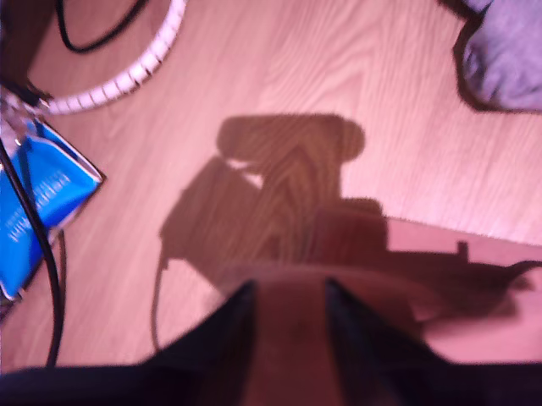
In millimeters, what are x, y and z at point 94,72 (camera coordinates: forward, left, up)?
(309, 146, 109)

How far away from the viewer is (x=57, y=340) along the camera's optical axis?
298 millimetres

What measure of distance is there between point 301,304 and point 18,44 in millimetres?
332

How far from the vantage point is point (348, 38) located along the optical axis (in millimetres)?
251

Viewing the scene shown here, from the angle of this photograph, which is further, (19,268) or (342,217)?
(19,268)

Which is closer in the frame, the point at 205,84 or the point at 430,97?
the point at 430,97

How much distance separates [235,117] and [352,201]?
10.2cm

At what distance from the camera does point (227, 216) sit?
268 mm

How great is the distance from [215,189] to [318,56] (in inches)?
4.52

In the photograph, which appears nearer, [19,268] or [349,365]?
[349,365]

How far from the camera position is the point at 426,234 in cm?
22.3

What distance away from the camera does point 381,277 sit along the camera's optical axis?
0.226 meters

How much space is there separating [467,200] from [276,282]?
4.96 inches

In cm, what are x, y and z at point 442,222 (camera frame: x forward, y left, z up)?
(22.7, -9.8, -0.9)

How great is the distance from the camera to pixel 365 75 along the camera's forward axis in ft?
0.807

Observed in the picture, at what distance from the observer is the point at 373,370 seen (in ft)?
0.268

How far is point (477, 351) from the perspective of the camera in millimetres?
211

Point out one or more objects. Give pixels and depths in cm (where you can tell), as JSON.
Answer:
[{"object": "blue packet", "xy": [58, 182], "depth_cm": 28.5}, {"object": "white coiled cable", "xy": [128, 76]}]
